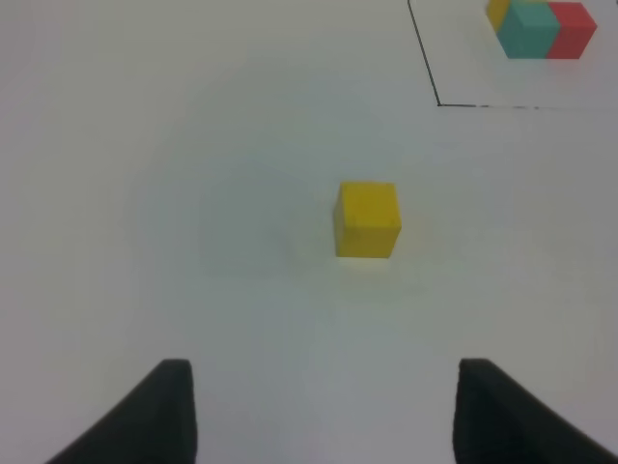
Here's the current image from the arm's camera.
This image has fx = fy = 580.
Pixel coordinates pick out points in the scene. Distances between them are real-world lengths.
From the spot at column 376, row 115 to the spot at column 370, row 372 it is 23.8 centimeters.
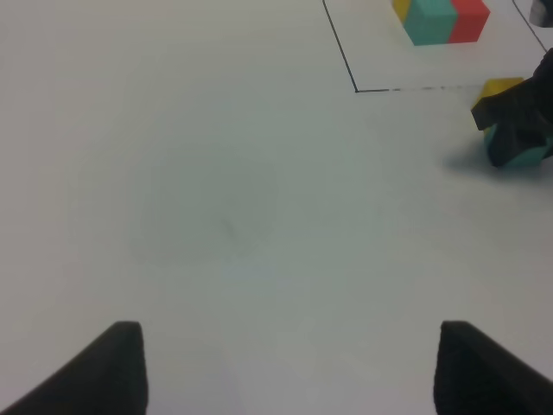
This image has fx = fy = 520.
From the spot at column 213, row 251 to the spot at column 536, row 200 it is 28.5 centimeters.
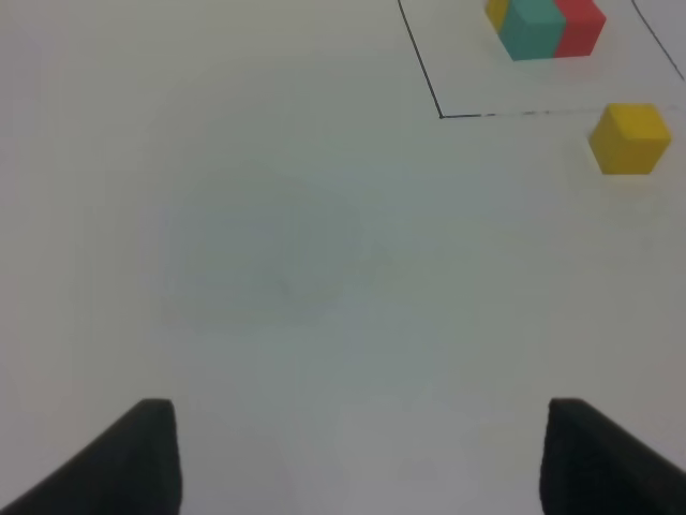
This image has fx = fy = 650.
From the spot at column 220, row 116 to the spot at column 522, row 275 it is 25.8 centimeters.
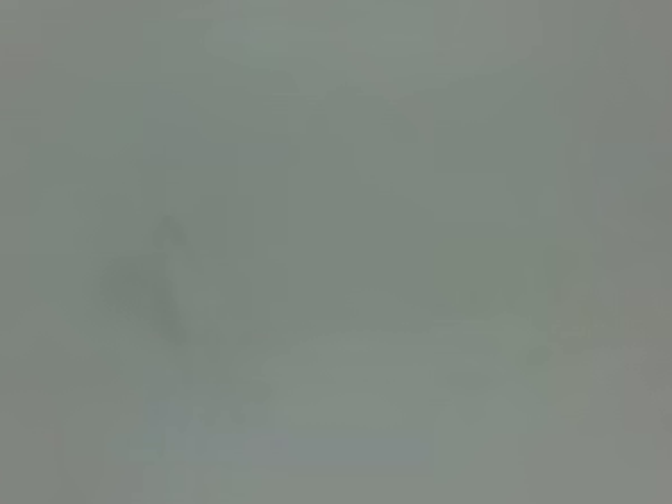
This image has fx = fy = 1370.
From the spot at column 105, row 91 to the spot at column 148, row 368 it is 11.2 centimeters.
